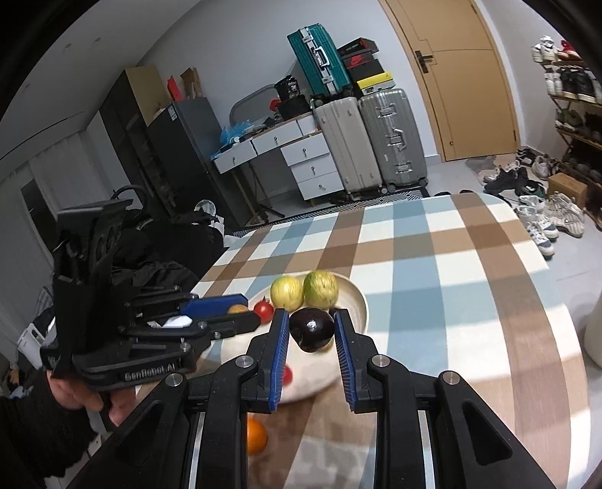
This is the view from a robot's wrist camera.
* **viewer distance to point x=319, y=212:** 209.1 cm.
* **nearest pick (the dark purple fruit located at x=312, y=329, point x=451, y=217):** The dark purple fruit located at x=312, y=329.
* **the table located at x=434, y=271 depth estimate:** 29.1 cm.
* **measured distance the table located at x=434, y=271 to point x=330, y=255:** 19.5 cm.
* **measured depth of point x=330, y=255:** 43.4 cm.
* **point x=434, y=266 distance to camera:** 29.9 cm.
